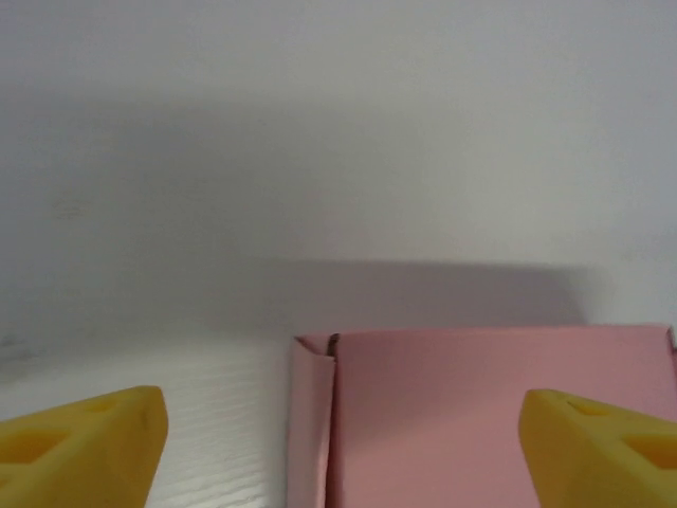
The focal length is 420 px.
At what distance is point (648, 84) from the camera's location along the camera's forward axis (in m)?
0.23

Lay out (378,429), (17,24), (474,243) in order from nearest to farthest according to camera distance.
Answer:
(378,429), (17,24), (474,243)

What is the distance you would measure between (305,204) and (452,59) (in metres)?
0.10

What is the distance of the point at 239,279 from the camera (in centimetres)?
15.4

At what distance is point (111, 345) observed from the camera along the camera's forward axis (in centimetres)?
14.0

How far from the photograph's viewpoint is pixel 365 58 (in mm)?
177

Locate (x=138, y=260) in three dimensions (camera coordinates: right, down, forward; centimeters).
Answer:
(-6.9, 0.2, 14.5)

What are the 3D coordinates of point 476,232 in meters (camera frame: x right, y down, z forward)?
(0.064, -0.010, 0.188)

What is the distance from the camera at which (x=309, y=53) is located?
0.557 feet

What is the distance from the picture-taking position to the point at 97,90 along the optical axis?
0.14 m

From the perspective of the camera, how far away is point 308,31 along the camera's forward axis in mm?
170

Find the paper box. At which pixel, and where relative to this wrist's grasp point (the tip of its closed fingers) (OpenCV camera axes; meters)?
(498, 414), offset (0.050, 0.016, 0.038)

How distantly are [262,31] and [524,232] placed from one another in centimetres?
14.6

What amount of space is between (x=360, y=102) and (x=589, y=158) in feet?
0.42

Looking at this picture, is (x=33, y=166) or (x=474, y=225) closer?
(x=33, y=166)

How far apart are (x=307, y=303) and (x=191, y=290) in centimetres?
4.3

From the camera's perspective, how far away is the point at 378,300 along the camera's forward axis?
0.17 meters

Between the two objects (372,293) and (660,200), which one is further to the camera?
(660,200)
